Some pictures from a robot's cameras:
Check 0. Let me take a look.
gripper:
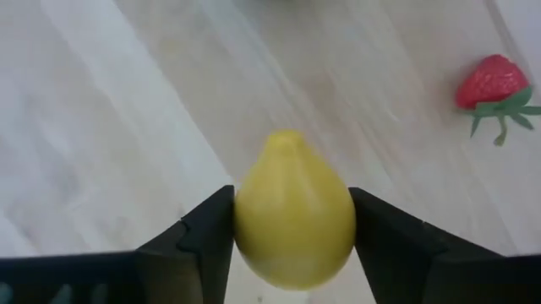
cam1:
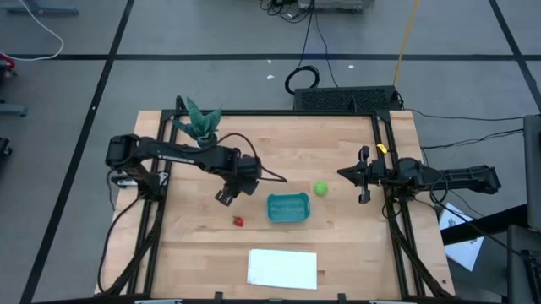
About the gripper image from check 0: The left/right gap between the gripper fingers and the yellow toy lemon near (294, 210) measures 3 millimeters to the left.
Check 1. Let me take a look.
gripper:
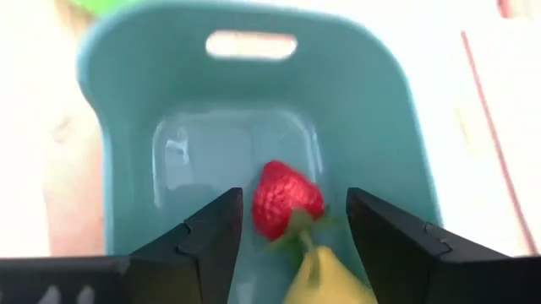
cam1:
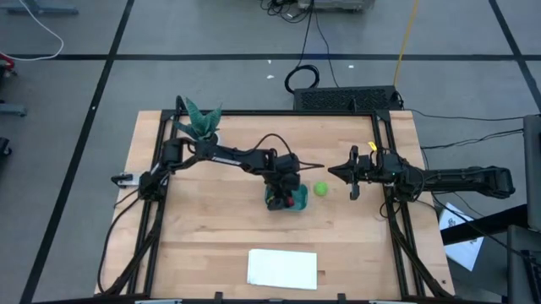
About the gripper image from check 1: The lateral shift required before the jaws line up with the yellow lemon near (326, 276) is 9 millimeters to the right.
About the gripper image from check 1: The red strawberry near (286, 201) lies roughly 5 millimeters from the fingertips.
